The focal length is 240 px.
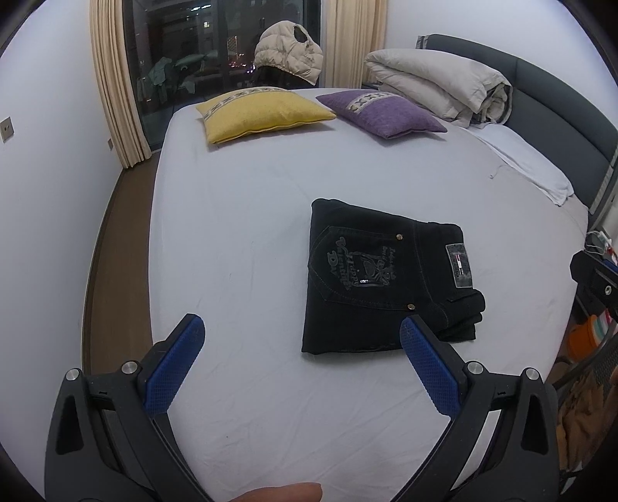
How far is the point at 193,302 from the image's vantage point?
26.7 cm

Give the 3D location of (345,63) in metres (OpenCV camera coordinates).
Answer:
(0.419, -1.910, 1.828)

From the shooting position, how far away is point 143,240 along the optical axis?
4.033ft

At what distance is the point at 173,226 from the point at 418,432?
0.45 m

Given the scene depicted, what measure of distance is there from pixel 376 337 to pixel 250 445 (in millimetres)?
160

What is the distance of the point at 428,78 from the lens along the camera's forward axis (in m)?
0.98

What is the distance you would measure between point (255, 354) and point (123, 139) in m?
2.26

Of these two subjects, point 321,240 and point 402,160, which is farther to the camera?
point 402,160

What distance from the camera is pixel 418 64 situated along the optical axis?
96.8 cm

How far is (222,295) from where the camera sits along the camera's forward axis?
0.28m

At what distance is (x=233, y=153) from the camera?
1.775ft

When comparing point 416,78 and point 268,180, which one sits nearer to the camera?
point 268,180

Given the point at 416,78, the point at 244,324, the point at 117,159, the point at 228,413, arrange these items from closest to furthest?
the point at 228,413
the point at 244,324
the point at 416,78
the point at 117,159

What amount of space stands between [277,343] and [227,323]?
6.2 centimetres

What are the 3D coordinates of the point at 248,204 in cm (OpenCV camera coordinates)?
(-9.9, -8.3, 40.7)

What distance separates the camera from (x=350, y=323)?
0.649ft

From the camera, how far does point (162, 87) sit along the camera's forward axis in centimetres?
179.5

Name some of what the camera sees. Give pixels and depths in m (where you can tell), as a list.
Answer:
- rolled duvet (440,89): 0.970 m
- grey headboard (560,119)
- yellow cushion (263,111): 0.578 m
- white bed sheet (239,216): 0.383 m
- white pillow (528,162)
- purple cushion (382,111): 0.633 m
